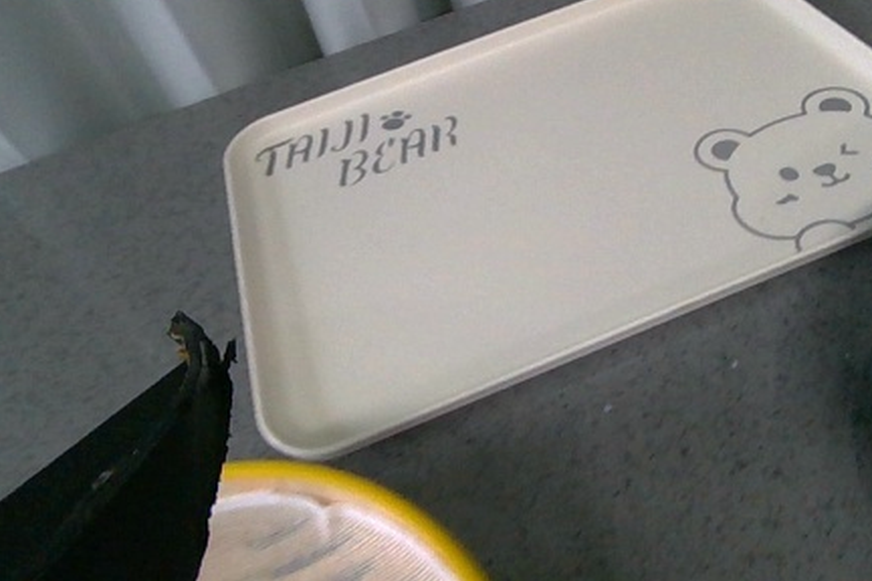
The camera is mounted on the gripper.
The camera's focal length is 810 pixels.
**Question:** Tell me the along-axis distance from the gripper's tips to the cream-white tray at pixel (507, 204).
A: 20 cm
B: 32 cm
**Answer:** B

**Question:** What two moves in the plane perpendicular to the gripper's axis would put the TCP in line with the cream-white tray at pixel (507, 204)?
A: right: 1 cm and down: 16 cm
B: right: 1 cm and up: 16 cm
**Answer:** A

